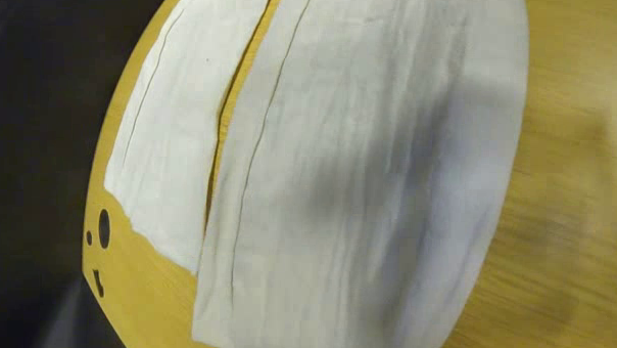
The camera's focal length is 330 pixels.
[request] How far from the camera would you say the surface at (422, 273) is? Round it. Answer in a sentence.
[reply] It's roughly 11 centimeters from the lens.
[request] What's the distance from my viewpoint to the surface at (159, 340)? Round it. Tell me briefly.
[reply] Estimated at 26 centimeters.
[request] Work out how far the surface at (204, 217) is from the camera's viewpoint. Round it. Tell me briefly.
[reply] Roughly 23 centimeters from the viewpoint.
